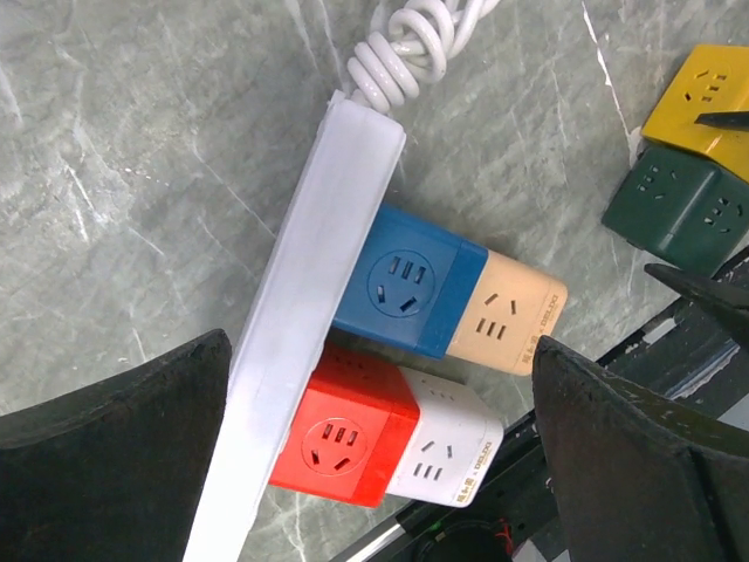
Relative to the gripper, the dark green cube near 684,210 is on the right.
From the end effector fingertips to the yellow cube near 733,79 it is 26 cm.
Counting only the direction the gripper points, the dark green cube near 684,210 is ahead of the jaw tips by 13 cm.
